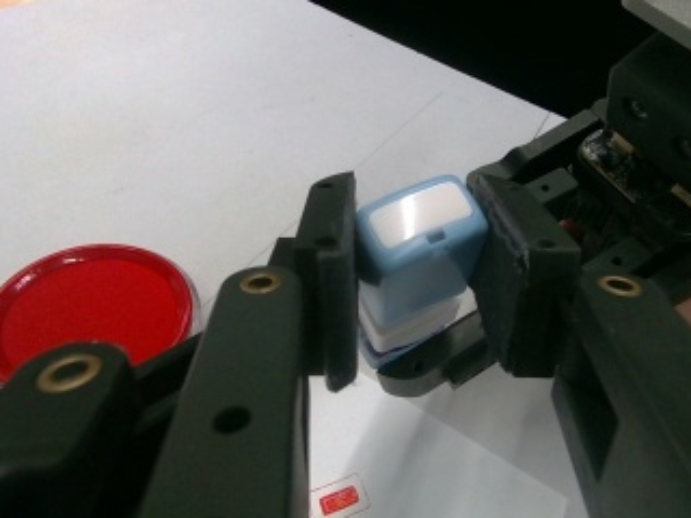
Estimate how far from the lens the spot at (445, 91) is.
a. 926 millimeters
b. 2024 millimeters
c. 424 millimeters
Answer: c.
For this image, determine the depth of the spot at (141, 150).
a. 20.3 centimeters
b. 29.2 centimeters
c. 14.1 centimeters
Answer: b.
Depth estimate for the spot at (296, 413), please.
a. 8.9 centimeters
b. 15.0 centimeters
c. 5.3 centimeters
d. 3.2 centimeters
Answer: c.
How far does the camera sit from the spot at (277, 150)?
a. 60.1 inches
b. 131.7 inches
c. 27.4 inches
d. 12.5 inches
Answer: d.
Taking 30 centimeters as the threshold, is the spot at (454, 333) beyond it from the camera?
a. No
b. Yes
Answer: a.
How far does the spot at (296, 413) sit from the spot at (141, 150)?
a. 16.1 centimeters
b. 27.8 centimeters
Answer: b.
